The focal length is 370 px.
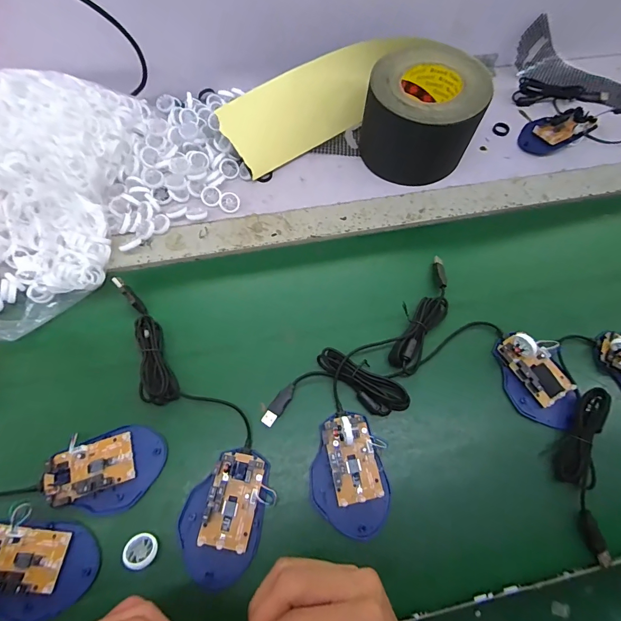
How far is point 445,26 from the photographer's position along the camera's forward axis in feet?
1.880

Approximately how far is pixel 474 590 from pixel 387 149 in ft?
1.717

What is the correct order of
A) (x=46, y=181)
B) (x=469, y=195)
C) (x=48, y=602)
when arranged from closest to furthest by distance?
(x=48, y=602)
(x=46, y=181)
(x=469, y=195)

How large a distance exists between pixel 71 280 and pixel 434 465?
453 mm

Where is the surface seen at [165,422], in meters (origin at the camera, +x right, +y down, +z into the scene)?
(-0.148, 0.114, 0.378)

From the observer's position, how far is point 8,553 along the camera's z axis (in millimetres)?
328

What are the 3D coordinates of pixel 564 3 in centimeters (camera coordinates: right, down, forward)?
(39.3, -47.3, 55.6)

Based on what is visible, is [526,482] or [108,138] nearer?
[526,482]

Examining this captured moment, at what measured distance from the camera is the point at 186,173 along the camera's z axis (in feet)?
1.619

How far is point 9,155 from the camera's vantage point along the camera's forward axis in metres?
0.448

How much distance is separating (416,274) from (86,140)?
0.428 meters

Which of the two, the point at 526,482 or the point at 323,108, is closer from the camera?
the point at 526,482

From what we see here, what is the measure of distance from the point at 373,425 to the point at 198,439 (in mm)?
180

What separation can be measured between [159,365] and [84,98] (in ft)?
1.120

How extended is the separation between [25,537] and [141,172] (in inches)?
16.55

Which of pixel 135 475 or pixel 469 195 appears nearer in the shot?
pixel 135 475

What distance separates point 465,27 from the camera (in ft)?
1.878

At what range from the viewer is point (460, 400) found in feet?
1.280

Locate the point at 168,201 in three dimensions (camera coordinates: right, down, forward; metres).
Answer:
(-0.189, -0.146, 0.495)

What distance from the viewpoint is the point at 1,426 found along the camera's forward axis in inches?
15.60

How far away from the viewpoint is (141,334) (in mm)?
402

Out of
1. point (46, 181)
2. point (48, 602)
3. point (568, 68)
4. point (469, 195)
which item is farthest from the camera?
point (568, 68)

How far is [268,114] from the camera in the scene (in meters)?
0.504
